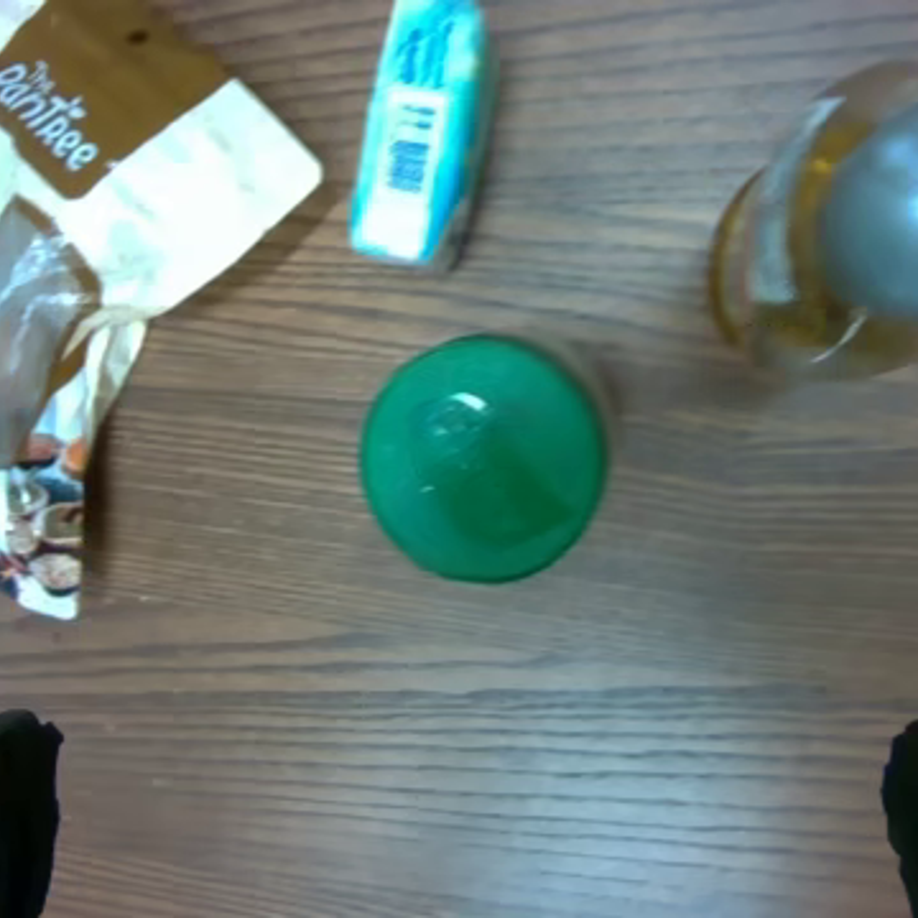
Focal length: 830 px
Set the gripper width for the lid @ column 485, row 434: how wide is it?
6.4 cm.
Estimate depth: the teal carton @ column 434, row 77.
23.4 cm.
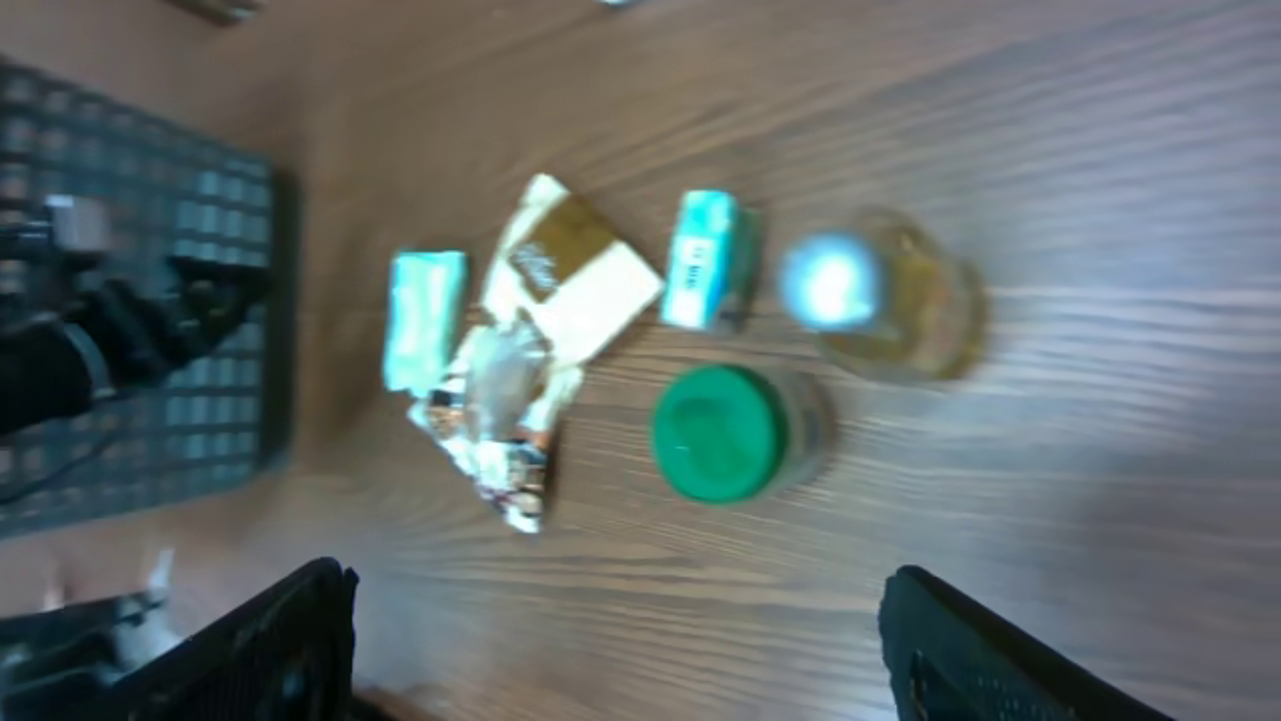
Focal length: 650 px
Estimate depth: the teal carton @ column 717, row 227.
34.8 cm.
